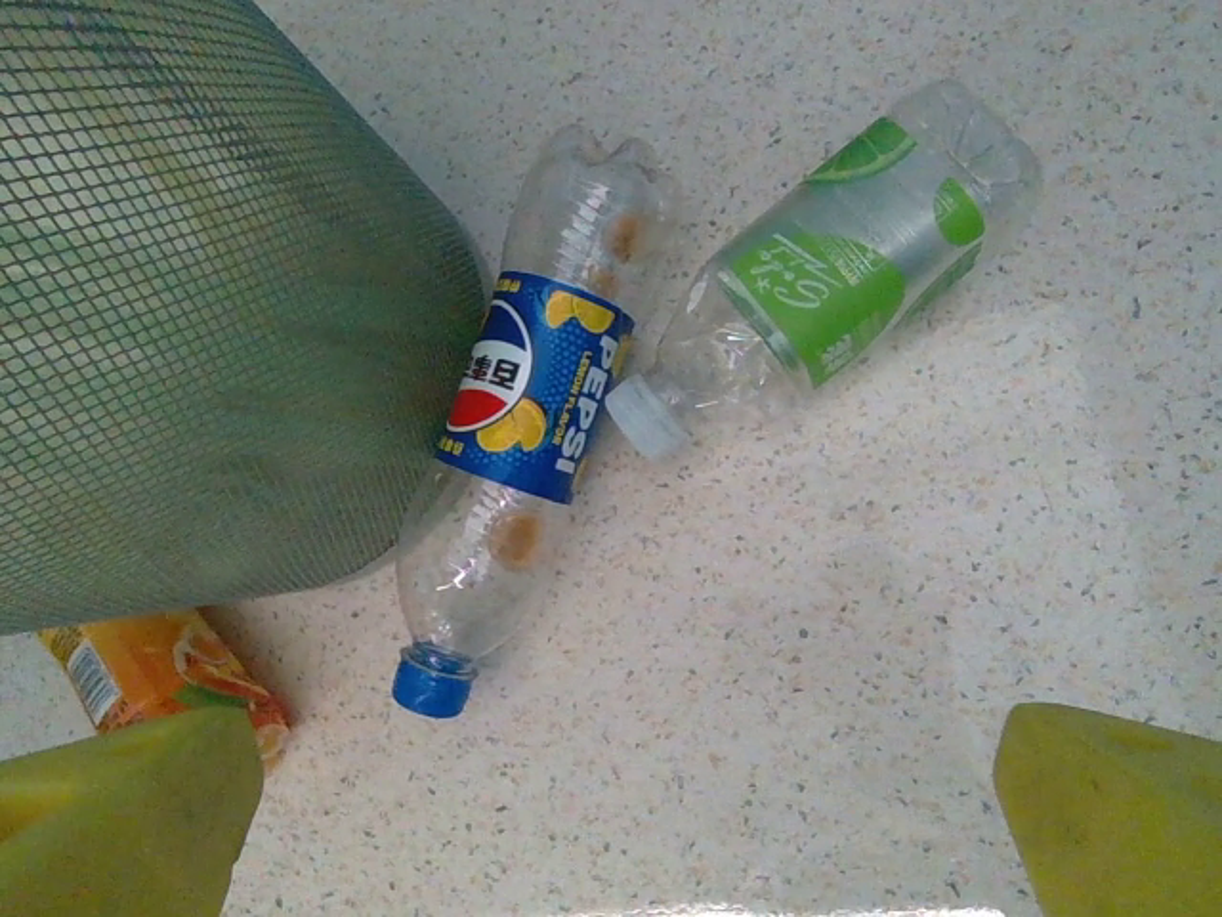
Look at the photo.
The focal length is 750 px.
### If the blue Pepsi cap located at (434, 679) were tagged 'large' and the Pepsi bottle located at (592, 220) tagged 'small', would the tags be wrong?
yes

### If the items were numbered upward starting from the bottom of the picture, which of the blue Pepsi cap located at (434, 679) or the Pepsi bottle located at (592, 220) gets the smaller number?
the blue Pepsi cap

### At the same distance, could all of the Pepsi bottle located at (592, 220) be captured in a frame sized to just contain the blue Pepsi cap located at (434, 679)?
no

